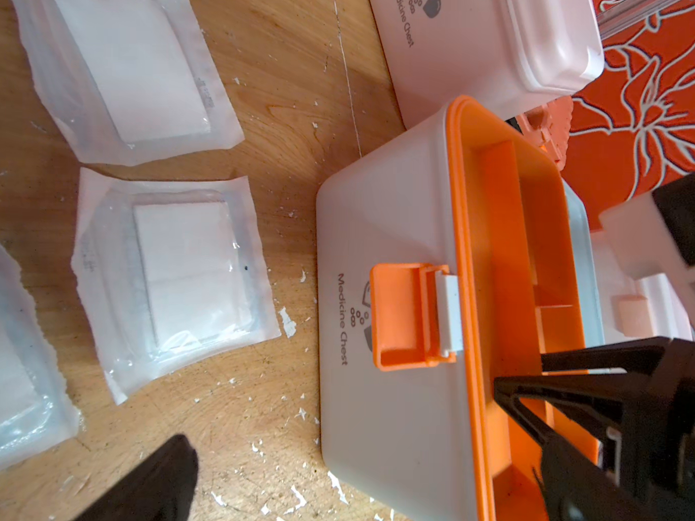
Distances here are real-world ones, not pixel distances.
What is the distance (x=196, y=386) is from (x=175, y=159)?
0.405 ft

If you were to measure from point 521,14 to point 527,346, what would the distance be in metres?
0.22

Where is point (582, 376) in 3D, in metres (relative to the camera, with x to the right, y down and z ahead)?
(0.118, 0.054, 0.164)

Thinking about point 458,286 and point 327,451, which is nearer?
point 458,286

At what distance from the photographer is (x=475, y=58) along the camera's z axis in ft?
0.90

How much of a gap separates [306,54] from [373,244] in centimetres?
17.5

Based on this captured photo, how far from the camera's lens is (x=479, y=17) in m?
0.27

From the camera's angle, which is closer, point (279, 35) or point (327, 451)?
point (327, 451)

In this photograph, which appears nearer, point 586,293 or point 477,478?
point 477,478

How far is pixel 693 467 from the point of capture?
118 millimetres

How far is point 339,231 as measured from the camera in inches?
9.24

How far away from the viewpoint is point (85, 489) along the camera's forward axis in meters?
0.16

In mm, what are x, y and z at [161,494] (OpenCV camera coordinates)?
(-44, 52, 84)

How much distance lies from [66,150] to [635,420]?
284 millimetres

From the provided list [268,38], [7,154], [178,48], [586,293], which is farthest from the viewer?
[586,293]

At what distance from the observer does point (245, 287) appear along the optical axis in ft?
0.70

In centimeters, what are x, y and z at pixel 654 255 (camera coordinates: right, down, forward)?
(12.5, -0.2, 13.0)

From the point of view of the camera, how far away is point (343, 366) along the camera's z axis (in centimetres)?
22.1

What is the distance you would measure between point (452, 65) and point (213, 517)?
1.147 ft

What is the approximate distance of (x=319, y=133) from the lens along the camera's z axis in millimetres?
279

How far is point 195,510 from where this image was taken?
0.19 meters

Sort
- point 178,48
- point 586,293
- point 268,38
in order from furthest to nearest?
point 586,293 > point 268,38 > point 178,48

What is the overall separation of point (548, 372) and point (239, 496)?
20.2 cm
